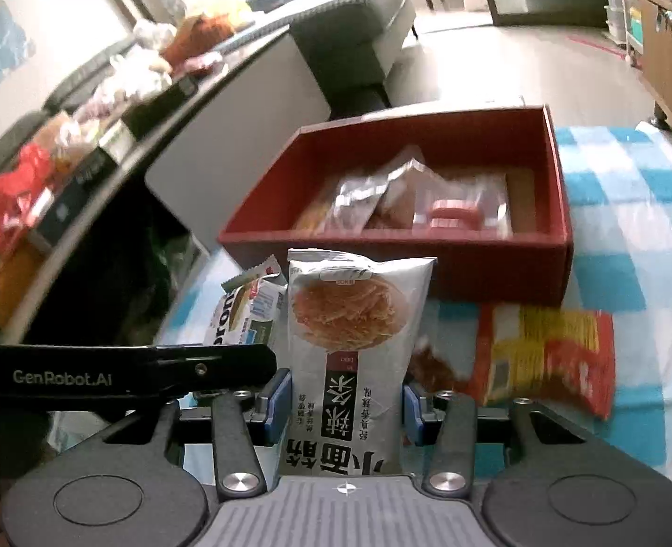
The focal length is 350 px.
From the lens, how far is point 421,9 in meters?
1.989

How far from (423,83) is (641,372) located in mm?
1226

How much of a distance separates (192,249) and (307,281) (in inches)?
17.76

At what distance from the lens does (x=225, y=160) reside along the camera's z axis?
60.6 cm

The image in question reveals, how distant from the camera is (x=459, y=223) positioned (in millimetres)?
257

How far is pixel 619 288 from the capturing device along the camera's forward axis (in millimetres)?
198

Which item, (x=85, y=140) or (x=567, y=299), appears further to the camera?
(x=85, y=140)

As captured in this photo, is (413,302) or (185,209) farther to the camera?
(185,209)

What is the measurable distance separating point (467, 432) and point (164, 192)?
1.782ft

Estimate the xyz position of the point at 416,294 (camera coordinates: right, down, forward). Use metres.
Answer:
(0.031, 0.008, 0.131)

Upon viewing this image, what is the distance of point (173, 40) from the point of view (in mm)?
1011

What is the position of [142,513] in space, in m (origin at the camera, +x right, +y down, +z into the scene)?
(-0.032, 0.038, 0.041)

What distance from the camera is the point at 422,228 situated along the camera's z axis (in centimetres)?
27.1

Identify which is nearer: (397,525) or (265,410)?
(397,525)

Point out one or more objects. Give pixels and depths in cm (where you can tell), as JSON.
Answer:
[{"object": "blue-checked tablecloth", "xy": [652, 271]}, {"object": "grey noodle-snack pack", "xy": [352, 346], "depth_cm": 12.8}, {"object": "red box", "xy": [394, 252]}]

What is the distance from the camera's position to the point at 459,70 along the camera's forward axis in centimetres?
109.7

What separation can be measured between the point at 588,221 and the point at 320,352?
0.261 metres

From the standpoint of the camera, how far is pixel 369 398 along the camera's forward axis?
0.393ft
